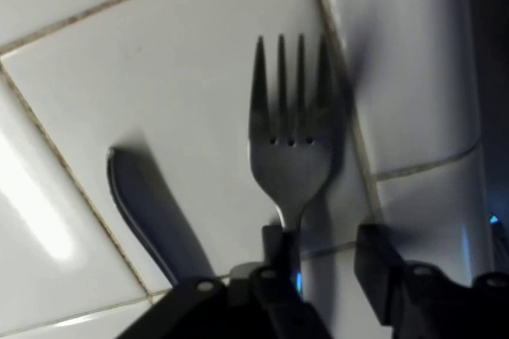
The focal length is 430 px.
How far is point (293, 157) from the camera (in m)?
0.147
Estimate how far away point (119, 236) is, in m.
0.175
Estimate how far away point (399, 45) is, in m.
0.131
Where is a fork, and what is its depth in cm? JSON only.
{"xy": [290, 132], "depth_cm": 14.5}
